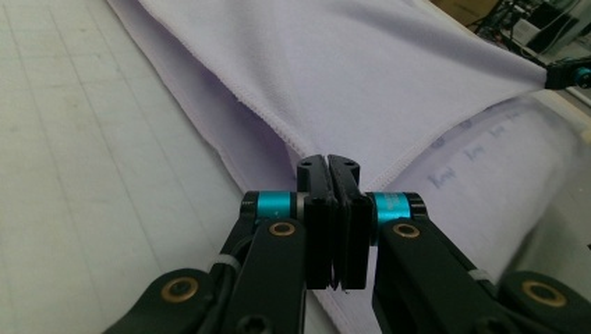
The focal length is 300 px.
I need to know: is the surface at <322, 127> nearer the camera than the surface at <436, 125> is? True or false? True
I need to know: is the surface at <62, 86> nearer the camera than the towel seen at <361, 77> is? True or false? True
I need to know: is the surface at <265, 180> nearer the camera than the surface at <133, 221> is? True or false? False
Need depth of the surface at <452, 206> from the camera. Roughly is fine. 18 centimeters
